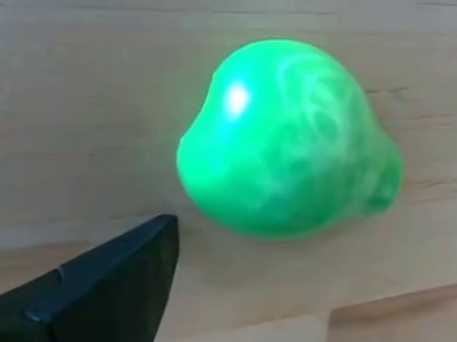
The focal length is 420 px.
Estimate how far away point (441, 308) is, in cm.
15.2
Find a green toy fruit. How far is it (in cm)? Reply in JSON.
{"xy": [281, 140], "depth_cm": 8.3}
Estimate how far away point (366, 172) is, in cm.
9.5
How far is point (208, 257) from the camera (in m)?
0.112
